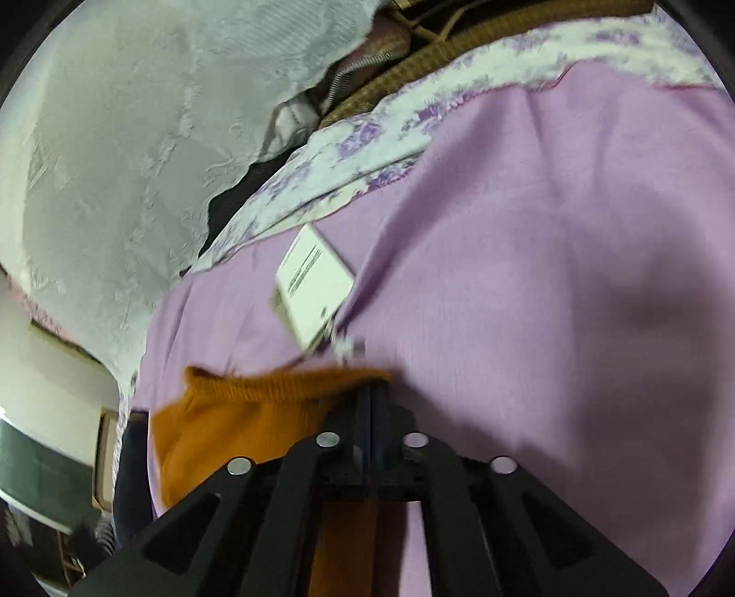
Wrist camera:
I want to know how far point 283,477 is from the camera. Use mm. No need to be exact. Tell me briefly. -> About 62 millimeters from the camera.
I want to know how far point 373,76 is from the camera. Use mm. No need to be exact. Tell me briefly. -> About 284 millimeters from the camera.
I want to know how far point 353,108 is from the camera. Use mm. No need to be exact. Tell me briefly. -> About 300 millimeters from the camera.
